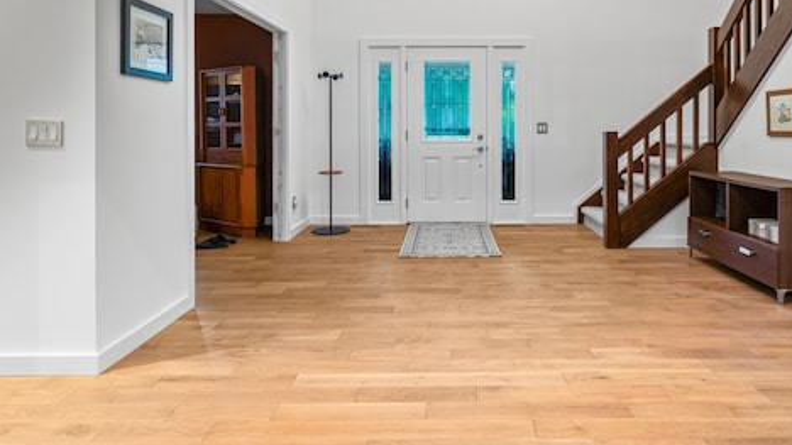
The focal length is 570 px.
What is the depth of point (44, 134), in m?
2.525
